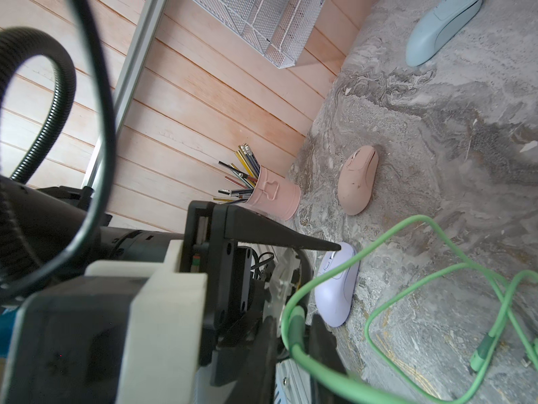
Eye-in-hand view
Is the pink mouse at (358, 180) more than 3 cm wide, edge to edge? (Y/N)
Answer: Y
